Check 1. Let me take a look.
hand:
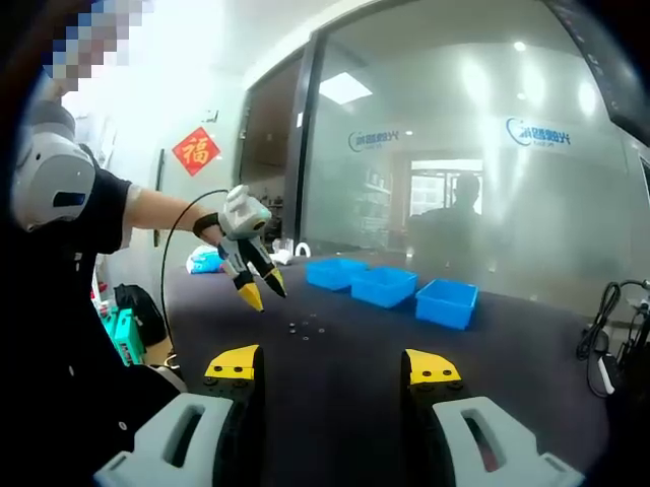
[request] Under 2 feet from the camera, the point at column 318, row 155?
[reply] No.
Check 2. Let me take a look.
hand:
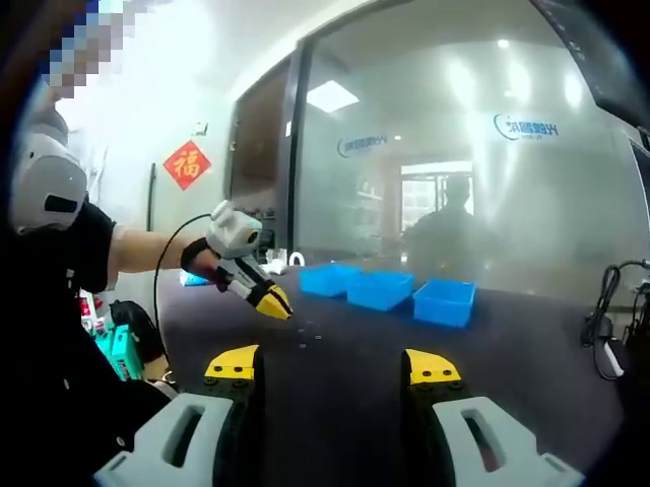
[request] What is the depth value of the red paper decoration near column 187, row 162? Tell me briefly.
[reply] The camera is 4.5 feet from the red paper decoration near column 187, row 162.
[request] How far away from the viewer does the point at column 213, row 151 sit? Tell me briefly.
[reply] I'd estimate 5.0 feet.
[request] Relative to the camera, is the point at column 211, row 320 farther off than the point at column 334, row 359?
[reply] Yes.
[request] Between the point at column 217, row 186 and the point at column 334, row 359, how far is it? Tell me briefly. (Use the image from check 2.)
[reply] They're about 6.0 feet apart.
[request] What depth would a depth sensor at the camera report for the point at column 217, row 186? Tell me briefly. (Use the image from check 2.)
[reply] Estimated at 5.3 feet.
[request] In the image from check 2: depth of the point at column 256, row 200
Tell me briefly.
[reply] It's 5.2 feet away.
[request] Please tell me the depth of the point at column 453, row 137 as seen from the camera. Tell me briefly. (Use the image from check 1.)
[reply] 1.9 feet.
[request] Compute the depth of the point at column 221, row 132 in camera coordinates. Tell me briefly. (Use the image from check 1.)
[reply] The point at column 221, row 132 sits about 4.9 feet away.
